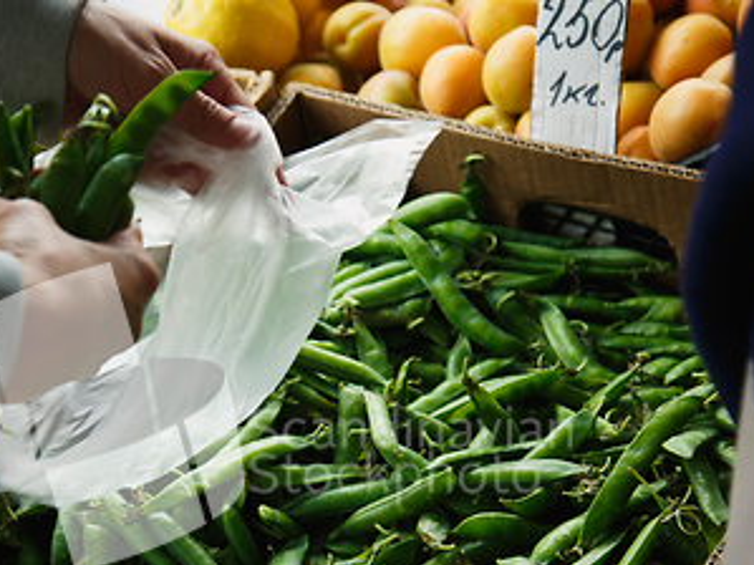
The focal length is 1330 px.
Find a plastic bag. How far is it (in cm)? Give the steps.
Position in the image: (210, 316)
Edges: (39, 498), (397, 119)
Size in the image = sqrt((397 - 39)^2 + (498 - 119)^2) = 521 px
True size ≈ 28.6 cm
Distance = focal length * true size / size in the image = 1330 * 28.6 / 521 = 73.0 cm
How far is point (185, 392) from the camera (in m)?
0.729
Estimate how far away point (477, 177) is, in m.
0.928
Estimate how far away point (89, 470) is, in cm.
73.8
